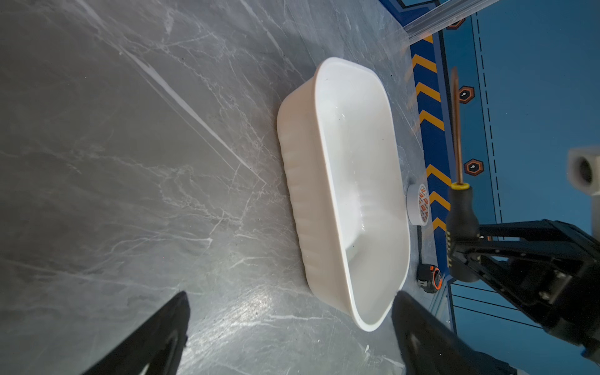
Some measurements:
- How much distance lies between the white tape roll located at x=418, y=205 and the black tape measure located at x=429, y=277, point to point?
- Somewhere around 15.9 cm.
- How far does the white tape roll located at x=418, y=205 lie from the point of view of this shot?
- 49.7 cm.
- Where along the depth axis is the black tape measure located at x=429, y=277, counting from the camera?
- Roughly 49.1 cm from the viewpoint.
